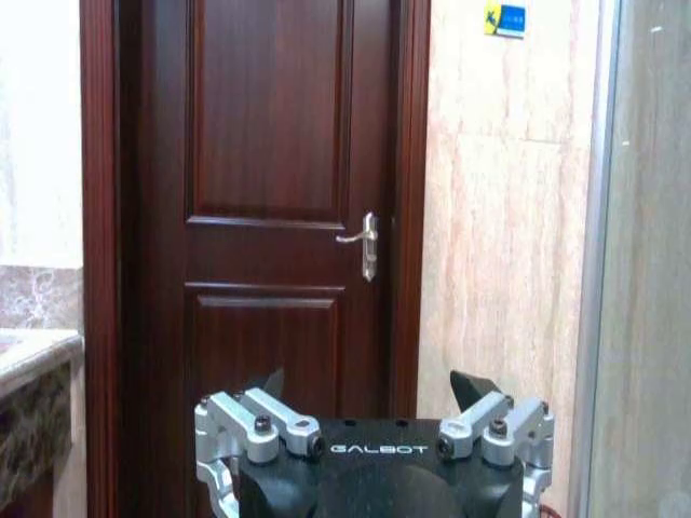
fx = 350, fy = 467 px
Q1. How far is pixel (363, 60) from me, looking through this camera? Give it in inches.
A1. 39.9 inches.

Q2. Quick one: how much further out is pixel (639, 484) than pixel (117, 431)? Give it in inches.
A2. 6.0 inches.

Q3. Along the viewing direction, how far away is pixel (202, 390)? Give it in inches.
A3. 38.6 inches.

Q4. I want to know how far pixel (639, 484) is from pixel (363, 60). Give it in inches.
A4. 47.7 inches.

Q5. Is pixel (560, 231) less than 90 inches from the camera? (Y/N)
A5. Y.

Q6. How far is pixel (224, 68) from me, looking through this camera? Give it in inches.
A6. 37.7 inches.

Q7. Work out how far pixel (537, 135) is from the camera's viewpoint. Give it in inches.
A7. 39.3 inches.

